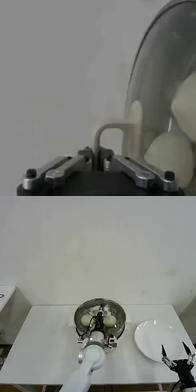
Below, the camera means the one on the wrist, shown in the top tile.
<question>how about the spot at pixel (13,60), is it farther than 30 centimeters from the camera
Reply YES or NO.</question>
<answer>YES</answer>
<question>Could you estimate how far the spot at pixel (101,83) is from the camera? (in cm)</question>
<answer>It's about 50 centimeters away.</answer>
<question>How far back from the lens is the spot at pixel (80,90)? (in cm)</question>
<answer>Depth: 50 centimeters.</answer>
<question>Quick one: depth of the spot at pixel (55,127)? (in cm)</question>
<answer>Maybe 49 centimeters.</answer>
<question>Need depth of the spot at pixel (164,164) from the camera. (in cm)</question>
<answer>That's 26 centimeters.</answer>
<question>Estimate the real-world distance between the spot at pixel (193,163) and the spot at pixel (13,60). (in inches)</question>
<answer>It's about 16 inches.</answer>
